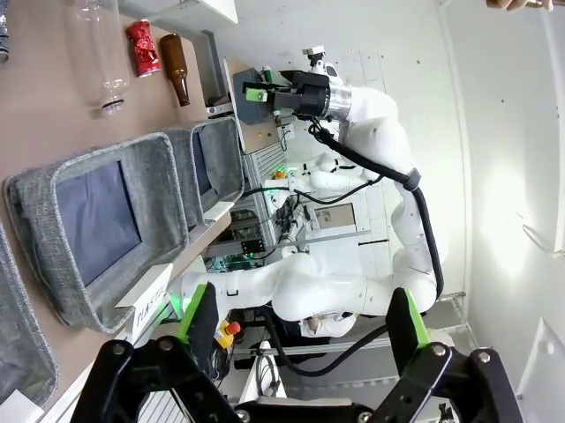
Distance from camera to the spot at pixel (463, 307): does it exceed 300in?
No

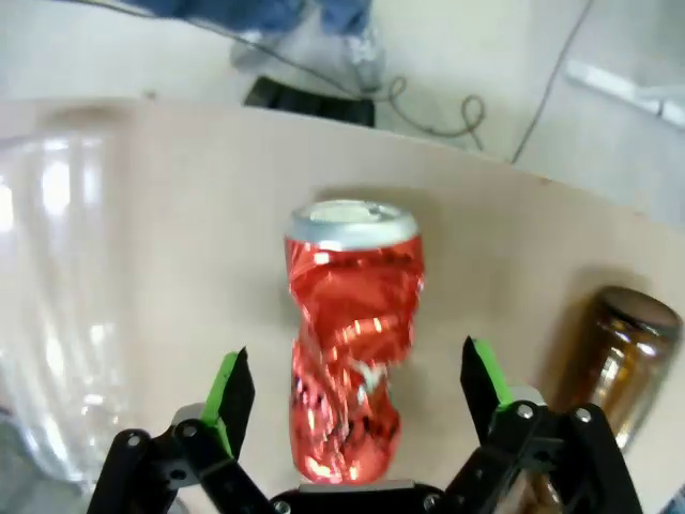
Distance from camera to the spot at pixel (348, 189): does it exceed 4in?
Yes

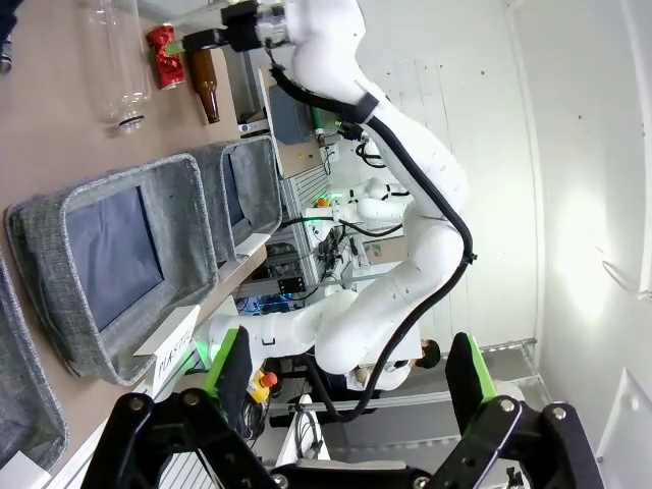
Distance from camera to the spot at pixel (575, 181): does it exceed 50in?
Yes

